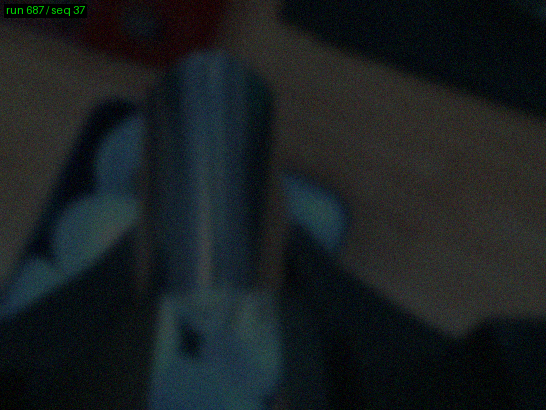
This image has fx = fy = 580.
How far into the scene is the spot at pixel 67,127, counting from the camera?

The camera is 17.0 inches from the spot at pixel 67,127.

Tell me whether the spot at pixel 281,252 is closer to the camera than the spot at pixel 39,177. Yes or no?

yes

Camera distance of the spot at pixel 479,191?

It's roughly 16.0 inches from the lens.

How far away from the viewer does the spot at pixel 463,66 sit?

Somewhere near 15.9 inches.

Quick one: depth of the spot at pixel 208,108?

Roughly 4.5 inches.

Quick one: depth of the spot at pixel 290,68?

Close to 16.6 inches.

